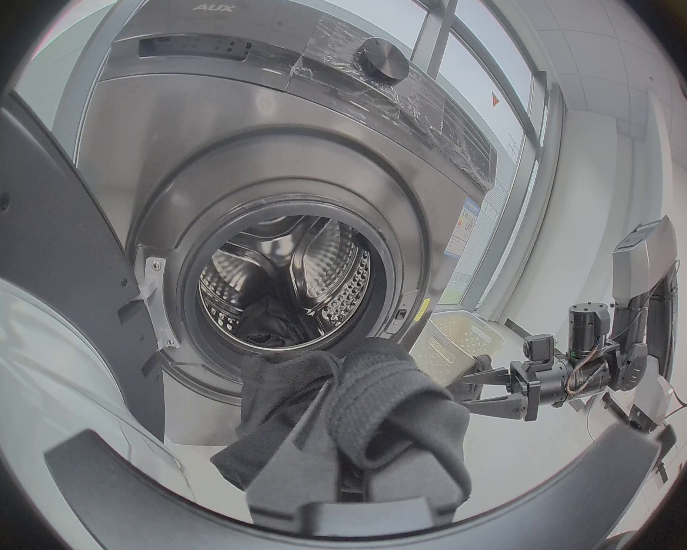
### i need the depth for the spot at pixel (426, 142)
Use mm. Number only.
206

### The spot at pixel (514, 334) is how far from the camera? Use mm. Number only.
1634

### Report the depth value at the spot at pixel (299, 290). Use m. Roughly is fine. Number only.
0.58

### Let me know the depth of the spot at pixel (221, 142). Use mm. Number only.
138

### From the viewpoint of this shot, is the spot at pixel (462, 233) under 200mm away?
no

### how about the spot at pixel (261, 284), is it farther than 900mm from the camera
no

